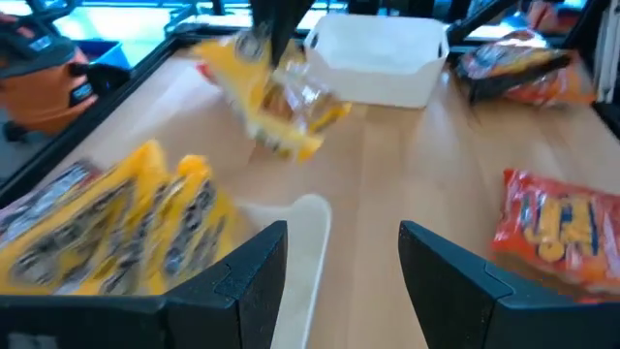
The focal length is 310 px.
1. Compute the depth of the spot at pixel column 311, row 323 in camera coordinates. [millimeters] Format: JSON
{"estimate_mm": 254}
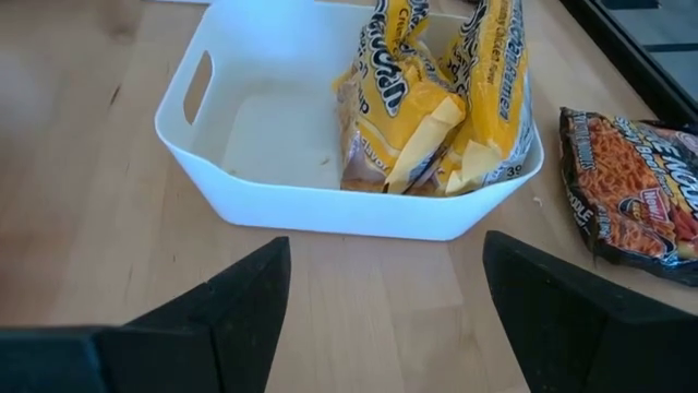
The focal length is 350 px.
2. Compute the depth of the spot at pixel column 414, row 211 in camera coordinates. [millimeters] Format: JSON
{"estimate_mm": 196}
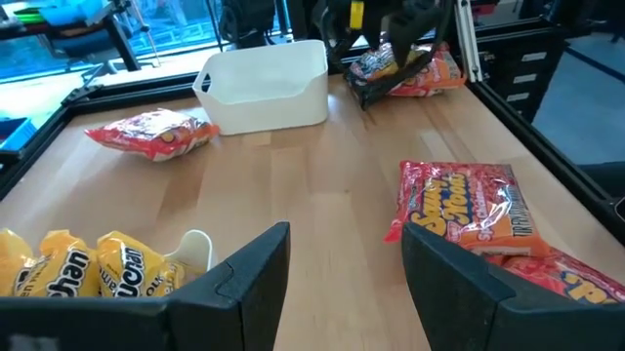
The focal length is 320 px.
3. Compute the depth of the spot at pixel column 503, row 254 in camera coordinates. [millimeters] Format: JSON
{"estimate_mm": 248}
